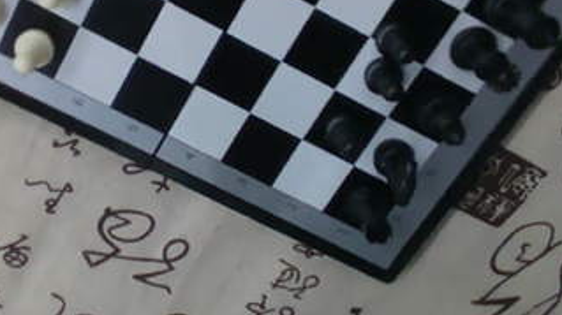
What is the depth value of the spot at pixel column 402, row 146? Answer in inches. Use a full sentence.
The distance from the camera to the spot at pixel column 402, row 146 is 11.6 in.

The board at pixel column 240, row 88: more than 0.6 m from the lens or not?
No.

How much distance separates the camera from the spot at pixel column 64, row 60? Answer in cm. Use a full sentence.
Along the camera's viewing axis, the spot at pixel column 64, row 60 is 27.5 cm out.

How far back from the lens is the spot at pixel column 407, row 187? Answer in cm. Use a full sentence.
The distance from the camera to the spot at pixel column 407, row 187 is 27.8 cm.

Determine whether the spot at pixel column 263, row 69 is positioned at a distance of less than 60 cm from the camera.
Yes.

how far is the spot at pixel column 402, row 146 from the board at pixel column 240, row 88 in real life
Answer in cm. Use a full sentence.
The direct distance between the board at pixel column 240, row 88 and the spot at pixel column 402, row 146 works out to 6.2 cm.

